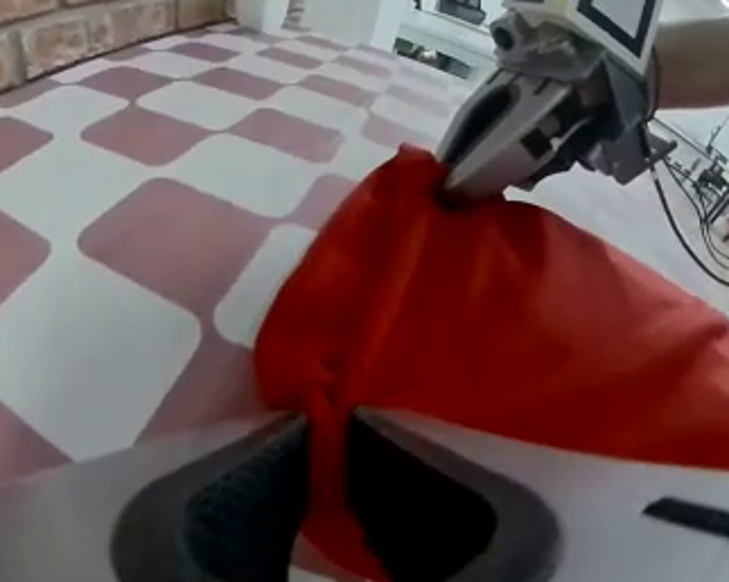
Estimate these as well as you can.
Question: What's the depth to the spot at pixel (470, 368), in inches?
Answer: 5.8 inches

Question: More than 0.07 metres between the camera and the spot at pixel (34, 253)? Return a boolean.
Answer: true

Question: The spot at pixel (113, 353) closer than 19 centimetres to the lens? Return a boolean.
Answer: true

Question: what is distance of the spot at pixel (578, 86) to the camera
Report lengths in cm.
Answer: 15.3 centimetres

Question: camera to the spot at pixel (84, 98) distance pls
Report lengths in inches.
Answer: 8.0 inches

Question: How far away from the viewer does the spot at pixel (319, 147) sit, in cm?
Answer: 24.6 centimetres

